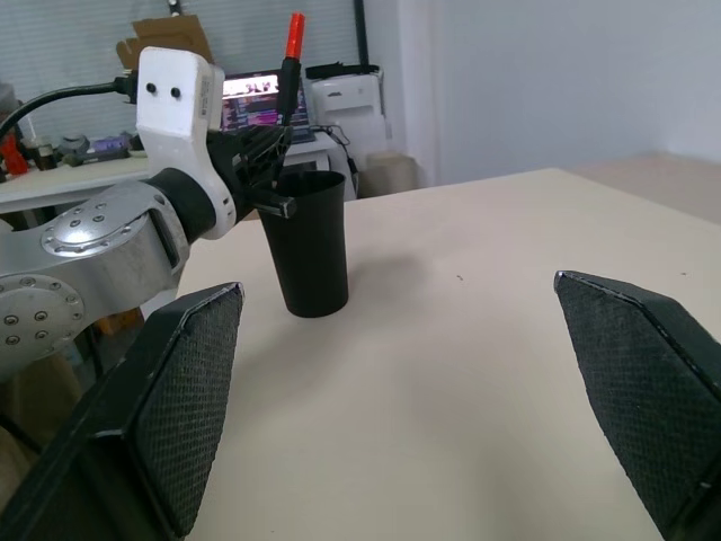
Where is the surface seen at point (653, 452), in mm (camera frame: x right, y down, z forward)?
(47, 29, 68)

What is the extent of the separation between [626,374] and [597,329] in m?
0.011

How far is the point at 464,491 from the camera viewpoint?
0.728 ft

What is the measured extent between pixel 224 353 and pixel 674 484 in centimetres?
7.7

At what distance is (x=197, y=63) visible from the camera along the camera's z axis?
247 millimetres

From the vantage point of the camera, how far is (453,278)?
16.64 inches

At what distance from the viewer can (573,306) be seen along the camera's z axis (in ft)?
0.303

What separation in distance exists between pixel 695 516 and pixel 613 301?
3.4 cm

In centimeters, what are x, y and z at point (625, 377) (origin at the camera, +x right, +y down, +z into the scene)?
(4.6, 1.8, 7.5)

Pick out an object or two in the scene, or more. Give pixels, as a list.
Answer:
- black cup (310, 247)

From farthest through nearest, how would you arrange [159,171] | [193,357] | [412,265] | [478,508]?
[412,265], [159,171], [478,508], [193,357]

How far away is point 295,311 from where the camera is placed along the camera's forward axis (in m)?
0.393

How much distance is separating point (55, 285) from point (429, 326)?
0.255 meters

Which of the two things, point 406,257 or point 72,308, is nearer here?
point 72,308

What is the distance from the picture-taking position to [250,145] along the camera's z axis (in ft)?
1.017

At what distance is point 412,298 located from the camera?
0.402 meters

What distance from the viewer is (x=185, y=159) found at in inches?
10.54

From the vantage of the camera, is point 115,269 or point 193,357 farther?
point 115,269
